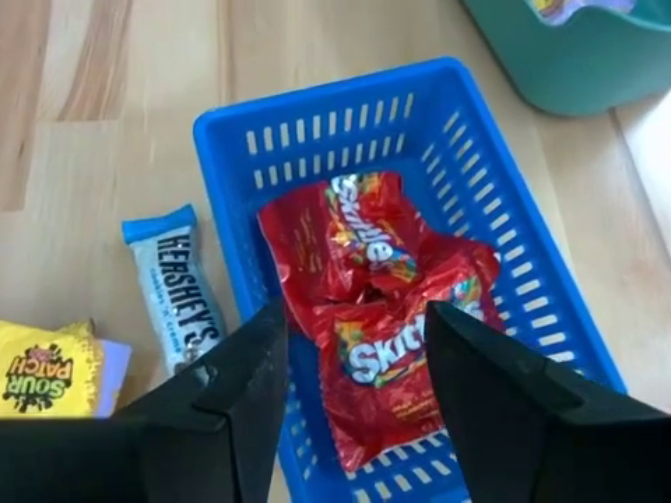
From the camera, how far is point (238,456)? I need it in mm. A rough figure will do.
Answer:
62
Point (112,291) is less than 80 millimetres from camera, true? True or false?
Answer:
False.
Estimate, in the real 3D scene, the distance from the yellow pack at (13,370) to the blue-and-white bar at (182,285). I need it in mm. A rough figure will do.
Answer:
67
